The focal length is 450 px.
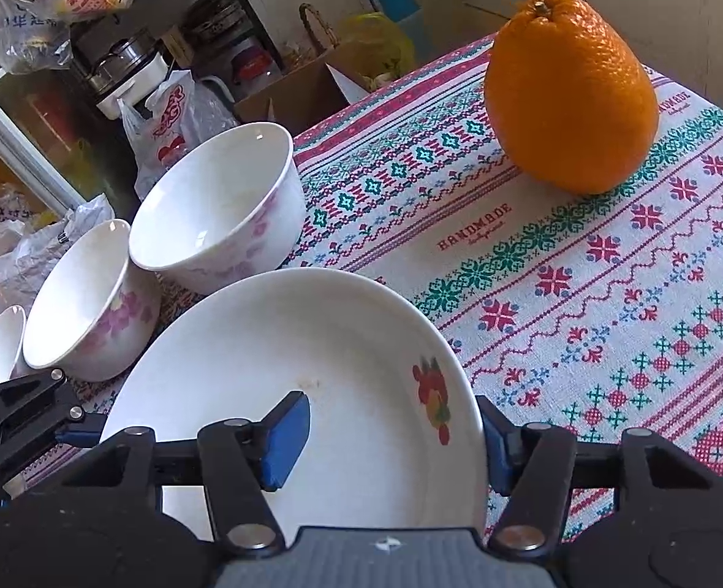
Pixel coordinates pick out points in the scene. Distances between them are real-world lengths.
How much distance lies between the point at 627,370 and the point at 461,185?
0.412 ft

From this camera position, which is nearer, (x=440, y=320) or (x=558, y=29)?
(x=558, y=29)

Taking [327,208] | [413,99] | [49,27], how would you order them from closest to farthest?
[327,208] → [413,99] → [49,27]

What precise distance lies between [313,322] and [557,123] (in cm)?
12.2

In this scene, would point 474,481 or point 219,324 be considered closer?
point 474,481

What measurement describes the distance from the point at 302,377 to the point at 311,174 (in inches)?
6.10

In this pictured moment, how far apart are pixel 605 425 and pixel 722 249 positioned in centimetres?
9.4

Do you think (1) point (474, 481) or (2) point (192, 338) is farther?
(2) point (192, 338)

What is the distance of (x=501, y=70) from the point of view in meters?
0.17

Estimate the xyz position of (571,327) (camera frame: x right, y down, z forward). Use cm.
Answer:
(8.0, 1.3, 16.1)

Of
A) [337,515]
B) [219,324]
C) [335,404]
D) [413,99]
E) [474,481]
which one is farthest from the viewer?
[413,99]

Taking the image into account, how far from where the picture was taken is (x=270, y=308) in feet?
0.59

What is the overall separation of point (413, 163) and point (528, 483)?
0.684 ft

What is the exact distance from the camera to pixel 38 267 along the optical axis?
2.383ft

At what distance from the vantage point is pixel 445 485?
117 millimetres

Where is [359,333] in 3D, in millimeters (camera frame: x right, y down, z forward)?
(-1, 14, 161)

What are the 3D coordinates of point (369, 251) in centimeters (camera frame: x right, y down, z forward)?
(0.4, -2.1, 22.5)

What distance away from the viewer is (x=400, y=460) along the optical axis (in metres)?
0.13

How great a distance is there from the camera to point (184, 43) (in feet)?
3.85

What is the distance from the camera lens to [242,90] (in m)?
1.28

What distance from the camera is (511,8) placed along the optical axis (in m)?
1.14

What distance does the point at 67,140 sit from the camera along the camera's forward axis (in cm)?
110.5

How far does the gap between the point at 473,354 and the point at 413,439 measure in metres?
0.05
